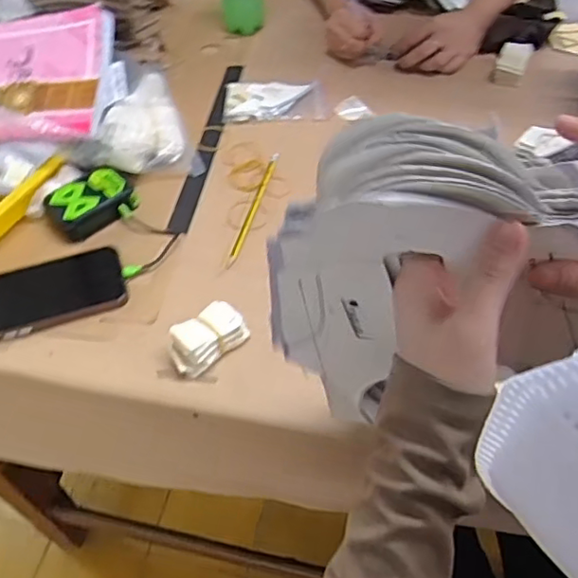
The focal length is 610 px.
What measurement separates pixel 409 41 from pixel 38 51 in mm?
464

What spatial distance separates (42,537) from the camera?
1171mm

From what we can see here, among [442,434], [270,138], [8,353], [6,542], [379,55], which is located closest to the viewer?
[442,434]

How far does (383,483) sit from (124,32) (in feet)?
2.26

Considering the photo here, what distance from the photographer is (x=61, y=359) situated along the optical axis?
1.854 ft

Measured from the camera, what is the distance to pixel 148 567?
3.698ft

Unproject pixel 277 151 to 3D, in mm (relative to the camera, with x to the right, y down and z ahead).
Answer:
(-14, -165, 730)

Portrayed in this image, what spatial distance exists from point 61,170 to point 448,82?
1.619 ft

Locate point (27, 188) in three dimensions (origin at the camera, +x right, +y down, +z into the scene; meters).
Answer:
(-0.275, -0.106, 0.640)

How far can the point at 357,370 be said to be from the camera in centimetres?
39.7

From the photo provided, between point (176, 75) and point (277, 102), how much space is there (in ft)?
0.57

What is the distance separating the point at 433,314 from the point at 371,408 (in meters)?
0.16

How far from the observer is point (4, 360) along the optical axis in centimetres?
56.3

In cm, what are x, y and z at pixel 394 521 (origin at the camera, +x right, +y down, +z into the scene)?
(5.2, 11.5, 30.0)

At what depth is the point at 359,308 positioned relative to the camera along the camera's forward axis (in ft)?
1.17

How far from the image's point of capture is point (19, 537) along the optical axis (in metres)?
1.18

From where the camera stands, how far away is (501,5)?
81.5 centimetres

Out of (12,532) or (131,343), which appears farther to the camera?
(12,532)

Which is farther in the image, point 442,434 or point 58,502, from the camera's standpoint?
point 58,502

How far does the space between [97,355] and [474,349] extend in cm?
39.2

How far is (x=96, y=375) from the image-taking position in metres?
0.56

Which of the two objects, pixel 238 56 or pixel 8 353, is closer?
pixel 8 353

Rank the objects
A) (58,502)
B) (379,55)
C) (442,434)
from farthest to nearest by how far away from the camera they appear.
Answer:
(58,502)
(379,55)
(442,434)
